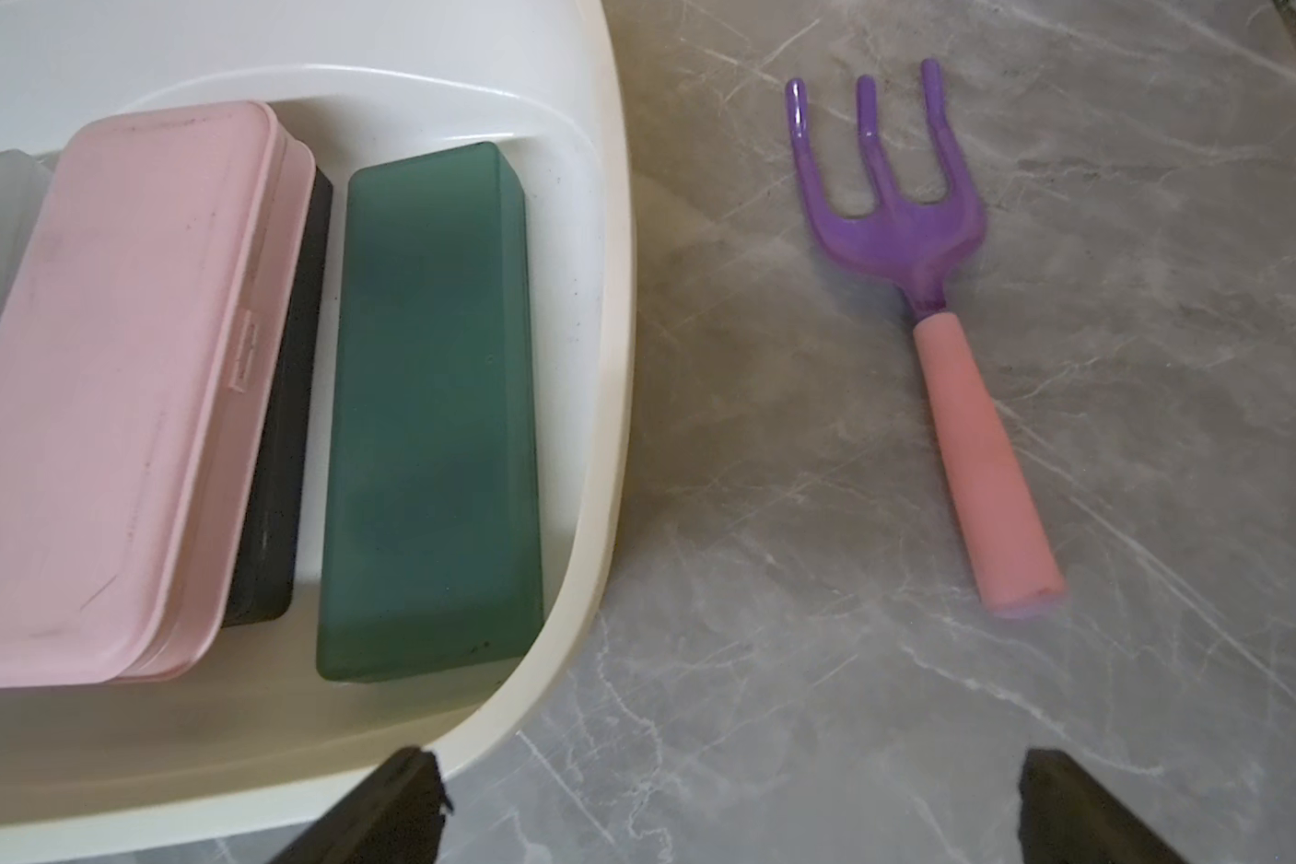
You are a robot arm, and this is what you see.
How much is the width of the green pencil case at (426, 410)? (Unit: millimeters)
Answer:
75 mm.
Could you estimate how far the black case at (284, 465) is from the camera? (Unit: millimeters)
Answer:
245 mm.
From the camera, how far is the pink handle? (Unit: millimeters)
Answer:
235 mm.
What's the depth of the green pencil case at (426, 410) in this frame? (Unit: millimeters)
Answer:
232 mm.
Estimate the physical length of the green pencil case at (426, 410) from the picture. (Unit: millimeters)
Answer:
198 mm.
